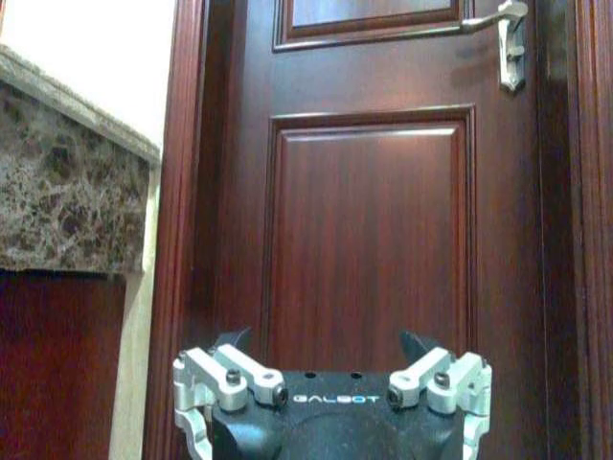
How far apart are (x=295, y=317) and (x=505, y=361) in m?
0.406

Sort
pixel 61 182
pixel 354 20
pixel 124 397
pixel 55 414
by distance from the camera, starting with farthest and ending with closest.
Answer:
pixel 354 20
pixel 124 397
pixel 55 414
pixel 61 182

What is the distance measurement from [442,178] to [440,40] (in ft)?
0.744

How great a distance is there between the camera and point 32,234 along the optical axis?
0.421m

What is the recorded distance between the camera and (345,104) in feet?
2.249

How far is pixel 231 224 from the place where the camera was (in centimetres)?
70.9

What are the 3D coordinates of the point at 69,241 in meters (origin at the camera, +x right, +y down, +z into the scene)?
(-0.381, 0.012, 0.472)

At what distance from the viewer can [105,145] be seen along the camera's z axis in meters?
0.530

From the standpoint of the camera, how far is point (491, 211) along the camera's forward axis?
598 millimetres

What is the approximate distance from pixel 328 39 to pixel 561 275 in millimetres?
579

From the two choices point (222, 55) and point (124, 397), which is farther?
point (222, 55)

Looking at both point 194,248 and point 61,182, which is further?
point 194,248

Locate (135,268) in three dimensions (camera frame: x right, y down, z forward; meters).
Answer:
(-0.354, 0.055, 0.605)

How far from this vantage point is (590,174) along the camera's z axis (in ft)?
1.558

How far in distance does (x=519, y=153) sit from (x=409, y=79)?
0.244m

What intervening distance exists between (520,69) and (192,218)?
689 millimetres

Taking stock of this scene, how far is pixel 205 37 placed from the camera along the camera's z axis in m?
0.655

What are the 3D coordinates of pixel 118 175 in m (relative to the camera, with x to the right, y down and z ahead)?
(-0.359, -0.077, 0.558)

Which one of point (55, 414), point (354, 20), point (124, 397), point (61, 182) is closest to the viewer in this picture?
point (61, 182)

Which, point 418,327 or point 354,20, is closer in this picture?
point 418,327

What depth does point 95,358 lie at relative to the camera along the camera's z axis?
0.567 meters

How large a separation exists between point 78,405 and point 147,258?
0.224 meters

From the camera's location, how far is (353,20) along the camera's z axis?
70.3 cm
